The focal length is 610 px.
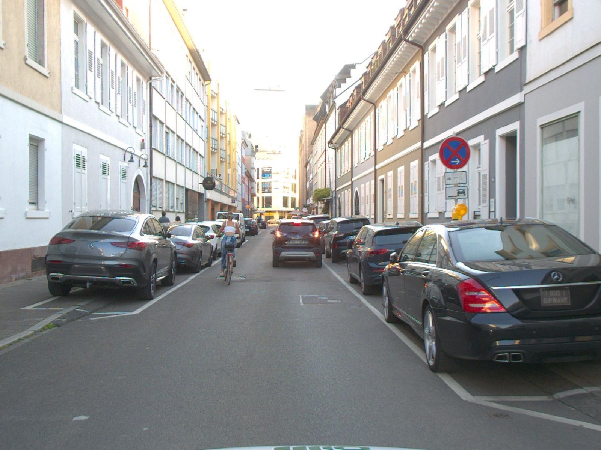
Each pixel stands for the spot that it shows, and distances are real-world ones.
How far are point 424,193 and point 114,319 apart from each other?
50.7ft

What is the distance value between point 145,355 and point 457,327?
3.67 metres

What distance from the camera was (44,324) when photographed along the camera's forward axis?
30.4 ft

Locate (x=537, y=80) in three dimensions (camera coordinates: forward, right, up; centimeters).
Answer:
(1296, 504, 294)

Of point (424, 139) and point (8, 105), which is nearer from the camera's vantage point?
point (8, 105)

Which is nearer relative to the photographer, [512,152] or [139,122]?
[512,152]

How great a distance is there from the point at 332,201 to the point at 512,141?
45715 millimetres

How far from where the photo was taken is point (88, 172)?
19.1 metres

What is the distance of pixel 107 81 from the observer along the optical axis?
21.6 m

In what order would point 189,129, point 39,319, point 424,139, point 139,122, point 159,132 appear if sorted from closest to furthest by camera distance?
point 39,319 < point 424,139 < point 139,122 < point 159,132 < point 189,129

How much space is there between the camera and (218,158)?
6339 cm

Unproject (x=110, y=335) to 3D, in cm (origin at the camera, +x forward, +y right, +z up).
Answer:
(845, -265, -148)

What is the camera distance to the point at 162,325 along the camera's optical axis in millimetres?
9257

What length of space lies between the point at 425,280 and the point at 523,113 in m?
8.67

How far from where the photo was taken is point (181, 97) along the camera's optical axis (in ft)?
127

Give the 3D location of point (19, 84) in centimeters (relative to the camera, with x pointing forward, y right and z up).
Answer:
(1397, -652, 311)

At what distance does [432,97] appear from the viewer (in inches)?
869

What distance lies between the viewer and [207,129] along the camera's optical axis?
178 feet

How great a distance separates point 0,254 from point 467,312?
10932mm

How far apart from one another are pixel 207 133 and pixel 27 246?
134 ft

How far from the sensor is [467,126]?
17.6 meters

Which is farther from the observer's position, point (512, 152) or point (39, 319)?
point (512, 152)

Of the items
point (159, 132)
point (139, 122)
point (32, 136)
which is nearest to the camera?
point (32, 136)
